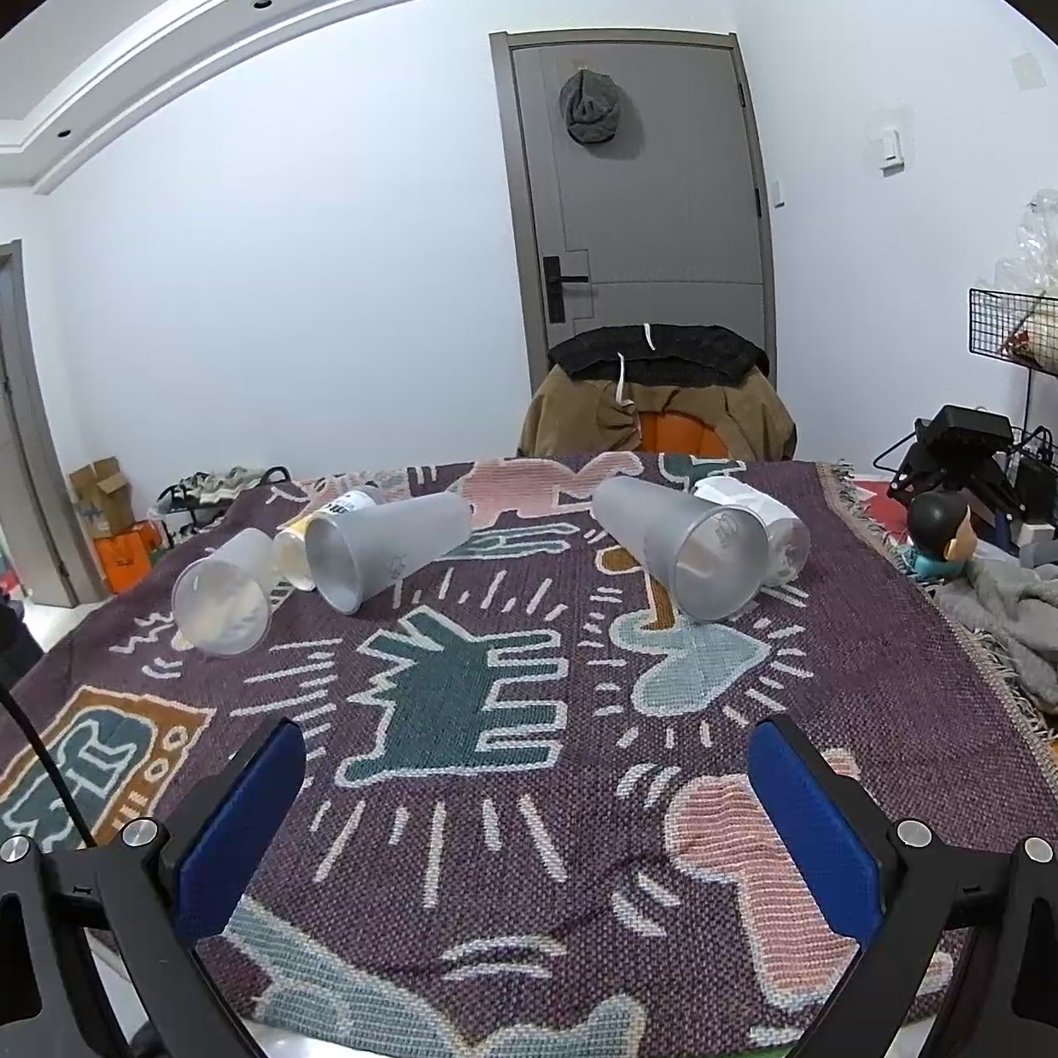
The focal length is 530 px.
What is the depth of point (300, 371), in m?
1.80
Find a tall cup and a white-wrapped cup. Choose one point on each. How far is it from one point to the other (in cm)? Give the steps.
Tall cup: pixel (361, 553), depth ≈ 40.1 cm
White-wrapped cup: pixel (788, 538), depth ≈ 37.5 cm
Difference in the image plane ≈ 33.4 cm
Depth difference = 40.1 − 37.5 = 2.6 cm
Straight-line distance = √(difference in the image plane² + depth difference²) = √(33.4² + 2.6²) = 33.5 cm
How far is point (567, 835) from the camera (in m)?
0.23
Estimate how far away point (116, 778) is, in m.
0.26
